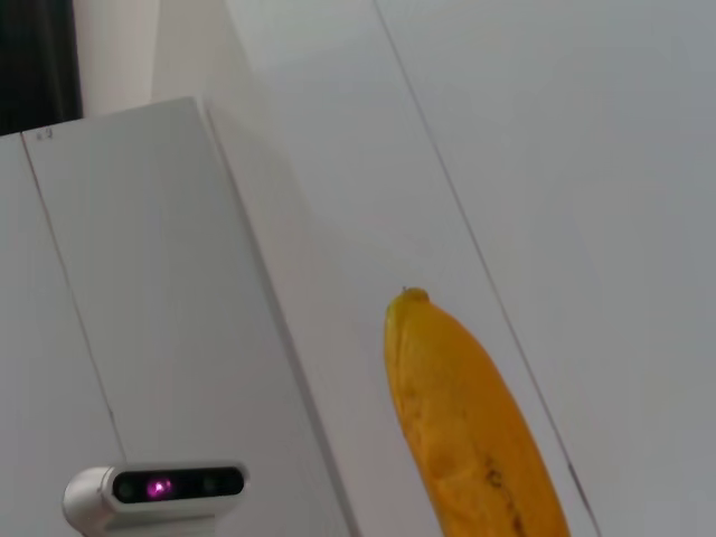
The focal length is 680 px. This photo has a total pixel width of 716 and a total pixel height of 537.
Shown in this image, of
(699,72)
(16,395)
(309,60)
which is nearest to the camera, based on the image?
(699,72)

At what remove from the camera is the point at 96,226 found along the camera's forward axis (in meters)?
1.345

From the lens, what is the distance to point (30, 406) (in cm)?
123.3

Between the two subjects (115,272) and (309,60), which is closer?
(309,60)

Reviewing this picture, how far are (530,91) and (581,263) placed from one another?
0.146 m

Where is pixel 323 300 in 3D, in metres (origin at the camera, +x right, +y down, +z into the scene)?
(-0.070, 0.049, 1.129)

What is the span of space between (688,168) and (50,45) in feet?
10.262

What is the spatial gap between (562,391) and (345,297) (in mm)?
469

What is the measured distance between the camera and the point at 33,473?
120.5cm

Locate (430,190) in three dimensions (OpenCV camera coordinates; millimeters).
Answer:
(70, -86, 728)

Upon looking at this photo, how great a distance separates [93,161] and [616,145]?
115.7 cm

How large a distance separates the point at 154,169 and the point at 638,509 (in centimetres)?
113.6

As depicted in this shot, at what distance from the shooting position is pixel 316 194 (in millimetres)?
1022

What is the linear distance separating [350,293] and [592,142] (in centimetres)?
55.5

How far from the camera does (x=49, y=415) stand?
123.6cm

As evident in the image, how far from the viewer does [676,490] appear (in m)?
0.530

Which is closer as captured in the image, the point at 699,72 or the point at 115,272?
the point at 699,72

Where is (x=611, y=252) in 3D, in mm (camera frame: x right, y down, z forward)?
(188, -14, 522)

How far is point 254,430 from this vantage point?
4.292ft

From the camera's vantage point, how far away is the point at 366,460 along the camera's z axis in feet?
3.786

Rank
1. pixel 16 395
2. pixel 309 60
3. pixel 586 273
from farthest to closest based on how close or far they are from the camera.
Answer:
1. pixel 16 395
2. pixel 309 60
3. pixel 586 273

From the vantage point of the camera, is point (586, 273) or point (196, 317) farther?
point (196, 317)

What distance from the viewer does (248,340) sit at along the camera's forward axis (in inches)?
53.18
